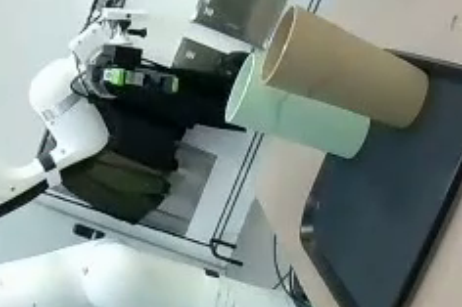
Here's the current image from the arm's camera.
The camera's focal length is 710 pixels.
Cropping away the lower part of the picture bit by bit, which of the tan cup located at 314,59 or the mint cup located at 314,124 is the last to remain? the tan cup
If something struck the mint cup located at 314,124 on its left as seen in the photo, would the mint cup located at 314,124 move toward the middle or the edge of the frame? the edge
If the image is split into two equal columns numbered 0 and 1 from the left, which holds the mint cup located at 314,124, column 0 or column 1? column 1
